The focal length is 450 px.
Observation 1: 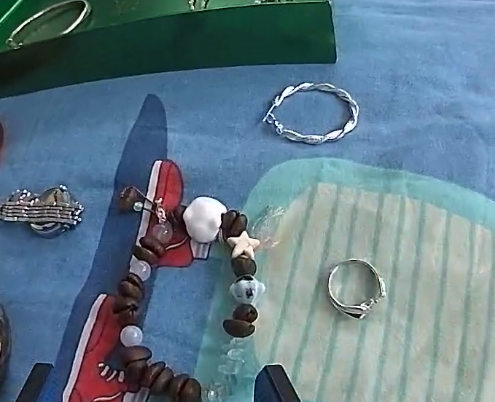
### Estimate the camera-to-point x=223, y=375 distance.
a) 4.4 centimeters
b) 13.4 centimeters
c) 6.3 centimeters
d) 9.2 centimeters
b

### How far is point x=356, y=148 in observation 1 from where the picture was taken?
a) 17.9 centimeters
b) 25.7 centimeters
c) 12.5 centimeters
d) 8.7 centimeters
a

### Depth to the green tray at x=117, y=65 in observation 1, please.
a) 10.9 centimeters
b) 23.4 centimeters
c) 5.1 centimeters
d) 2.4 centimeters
b

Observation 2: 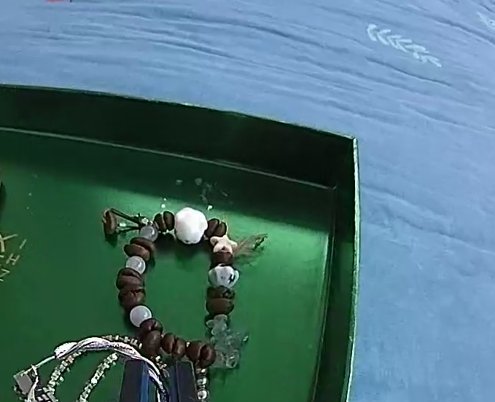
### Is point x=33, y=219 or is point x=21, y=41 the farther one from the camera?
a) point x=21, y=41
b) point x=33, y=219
a

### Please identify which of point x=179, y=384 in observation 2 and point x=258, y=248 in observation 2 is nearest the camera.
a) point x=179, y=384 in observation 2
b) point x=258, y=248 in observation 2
a

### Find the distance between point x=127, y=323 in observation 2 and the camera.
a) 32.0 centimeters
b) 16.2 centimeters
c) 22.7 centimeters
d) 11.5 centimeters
b

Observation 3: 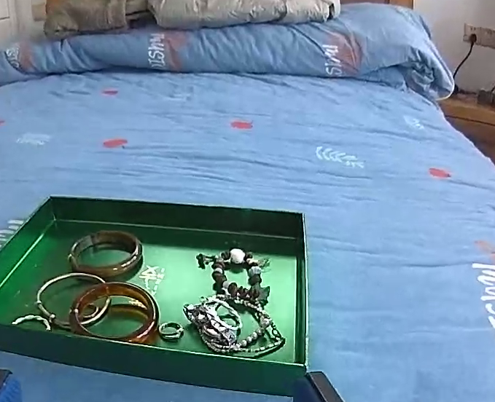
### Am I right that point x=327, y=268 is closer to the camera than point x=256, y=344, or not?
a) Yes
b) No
b

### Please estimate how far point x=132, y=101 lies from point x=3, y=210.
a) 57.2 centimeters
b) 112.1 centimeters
a

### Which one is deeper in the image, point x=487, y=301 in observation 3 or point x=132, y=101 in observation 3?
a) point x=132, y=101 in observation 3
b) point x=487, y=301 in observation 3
a

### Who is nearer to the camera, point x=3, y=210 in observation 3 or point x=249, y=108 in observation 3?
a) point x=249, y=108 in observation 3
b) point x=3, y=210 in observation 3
b

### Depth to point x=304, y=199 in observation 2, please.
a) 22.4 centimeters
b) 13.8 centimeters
a

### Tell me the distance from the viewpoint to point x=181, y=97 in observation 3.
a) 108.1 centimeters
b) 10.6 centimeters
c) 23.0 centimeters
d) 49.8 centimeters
a

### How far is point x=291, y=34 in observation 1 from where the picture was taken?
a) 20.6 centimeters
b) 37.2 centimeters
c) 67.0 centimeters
a

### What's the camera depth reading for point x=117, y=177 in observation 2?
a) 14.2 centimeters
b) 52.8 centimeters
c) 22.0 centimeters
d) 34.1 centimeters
c

